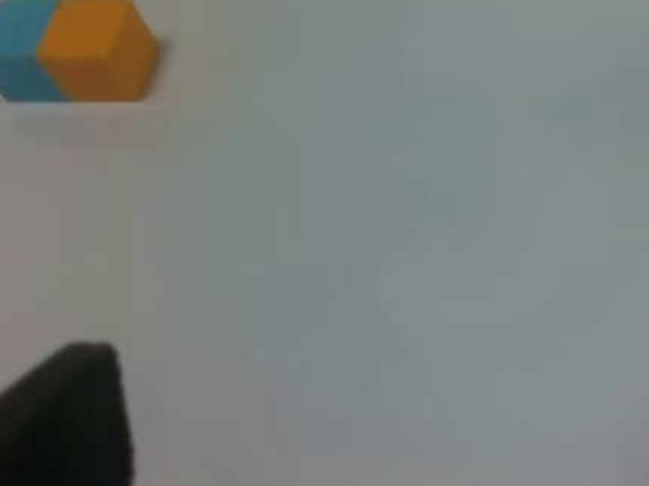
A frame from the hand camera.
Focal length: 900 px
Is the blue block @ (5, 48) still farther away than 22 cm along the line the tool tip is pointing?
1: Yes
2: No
1: Yes
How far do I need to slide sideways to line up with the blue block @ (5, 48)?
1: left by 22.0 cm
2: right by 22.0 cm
1: left by 22.0 cm
